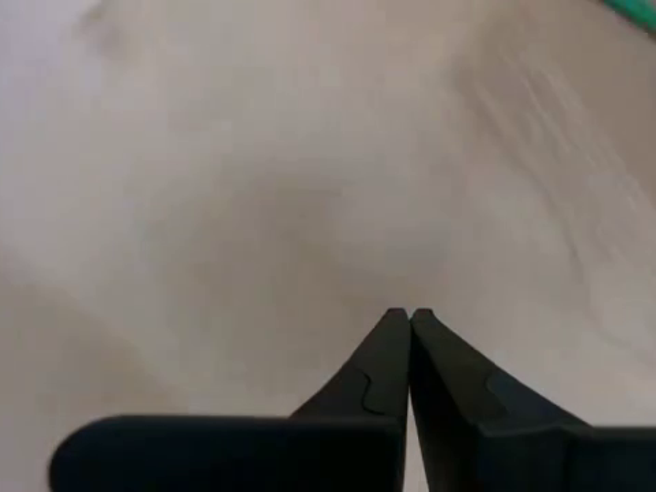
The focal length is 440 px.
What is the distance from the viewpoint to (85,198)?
4.16 inches

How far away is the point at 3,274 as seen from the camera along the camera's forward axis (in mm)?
104

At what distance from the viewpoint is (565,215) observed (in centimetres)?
12.2

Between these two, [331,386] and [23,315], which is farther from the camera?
[23,315]

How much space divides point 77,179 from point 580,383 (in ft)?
0.478

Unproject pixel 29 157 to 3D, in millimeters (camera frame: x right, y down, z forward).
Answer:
(-66, -20, 104)

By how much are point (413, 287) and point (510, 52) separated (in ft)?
0.233

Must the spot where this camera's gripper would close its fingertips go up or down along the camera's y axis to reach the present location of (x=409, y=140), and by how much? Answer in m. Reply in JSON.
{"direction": "up", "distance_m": 0.047}

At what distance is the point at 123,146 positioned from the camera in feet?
0.348

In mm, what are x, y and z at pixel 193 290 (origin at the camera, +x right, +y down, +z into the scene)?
(-32, 11, 110)

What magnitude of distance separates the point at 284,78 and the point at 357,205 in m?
0.036

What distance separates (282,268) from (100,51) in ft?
0.213

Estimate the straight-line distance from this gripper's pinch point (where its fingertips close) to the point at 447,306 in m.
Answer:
0.017

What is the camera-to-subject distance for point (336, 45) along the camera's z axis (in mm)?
112

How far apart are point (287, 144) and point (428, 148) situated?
0.037 m

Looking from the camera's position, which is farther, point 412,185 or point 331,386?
point 412,185

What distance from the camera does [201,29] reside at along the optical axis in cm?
10.7

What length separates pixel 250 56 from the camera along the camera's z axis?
0.109 meters

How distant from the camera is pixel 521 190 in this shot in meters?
0.120

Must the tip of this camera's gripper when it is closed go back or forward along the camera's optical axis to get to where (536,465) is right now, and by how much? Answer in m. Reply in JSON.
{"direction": "back", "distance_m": 0.064}

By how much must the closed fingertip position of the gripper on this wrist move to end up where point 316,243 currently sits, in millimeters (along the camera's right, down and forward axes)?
(-23, -20, 6)

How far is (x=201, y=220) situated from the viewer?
4.30 inches

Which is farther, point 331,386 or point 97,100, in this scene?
point 97,100

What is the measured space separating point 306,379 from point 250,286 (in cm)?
2.8

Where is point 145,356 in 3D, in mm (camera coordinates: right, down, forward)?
(-43, 26, 109)
